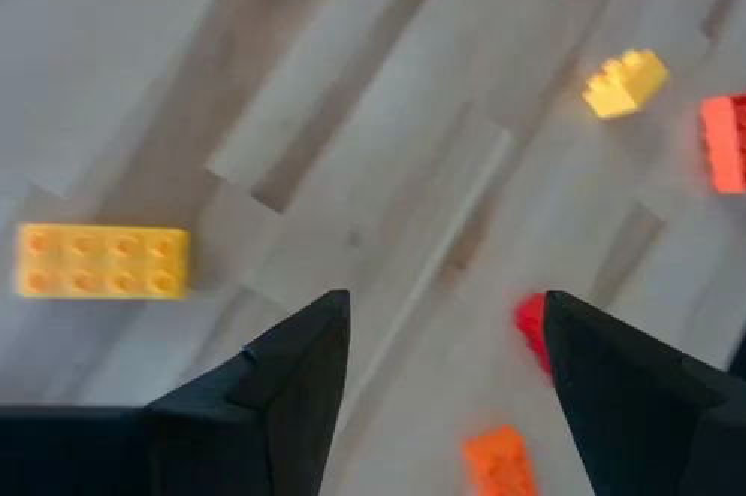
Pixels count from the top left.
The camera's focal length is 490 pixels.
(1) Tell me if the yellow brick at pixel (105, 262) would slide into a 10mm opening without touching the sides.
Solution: No
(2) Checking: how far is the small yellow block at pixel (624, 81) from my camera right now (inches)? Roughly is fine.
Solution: About 11in
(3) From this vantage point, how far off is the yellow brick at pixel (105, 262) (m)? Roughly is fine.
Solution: About 0.21m
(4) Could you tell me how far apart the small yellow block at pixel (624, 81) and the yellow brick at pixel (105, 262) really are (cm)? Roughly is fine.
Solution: About 28cm
